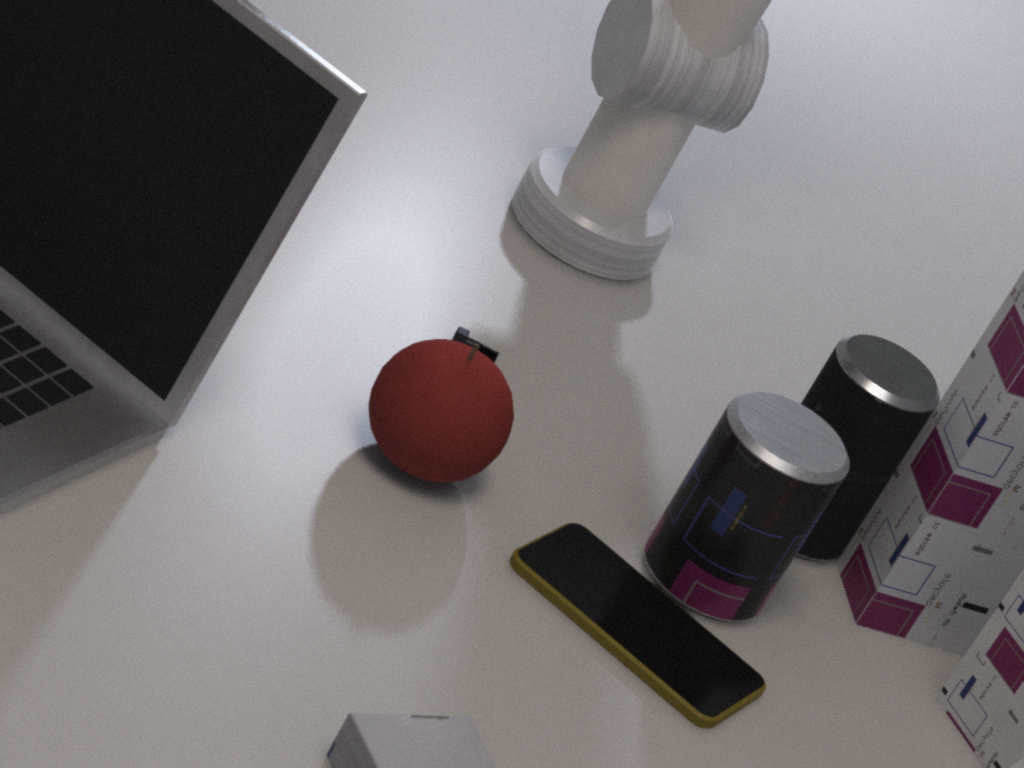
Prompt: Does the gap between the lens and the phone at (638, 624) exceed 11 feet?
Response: No.

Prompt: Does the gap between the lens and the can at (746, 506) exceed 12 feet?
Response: No.

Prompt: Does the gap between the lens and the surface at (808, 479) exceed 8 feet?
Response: No.

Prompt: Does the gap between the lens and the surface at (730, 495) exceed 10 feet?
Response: No.

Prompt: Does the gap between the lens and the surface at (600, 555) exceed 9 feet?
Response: No.

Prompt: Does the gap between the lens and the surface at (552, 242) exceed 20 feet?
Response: No.

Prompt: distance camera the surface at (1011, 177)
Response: 8.3 feet.

